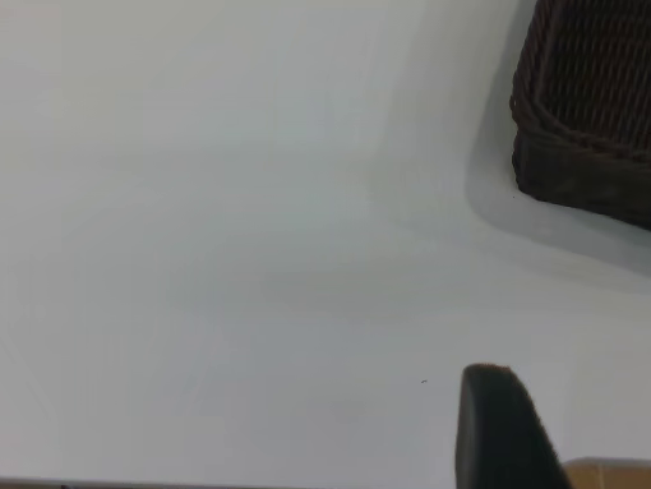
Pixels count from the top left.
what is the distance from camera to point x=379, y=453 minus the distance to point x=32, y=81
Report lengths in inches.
Approx. -4.6 inches
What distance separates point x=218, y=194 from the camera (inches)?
Approx. 21.1 inches
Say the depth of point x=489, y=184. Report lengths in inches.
Approx. 21.5 inches
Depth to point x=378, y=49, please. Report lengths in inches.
Approx. 23.5 inches
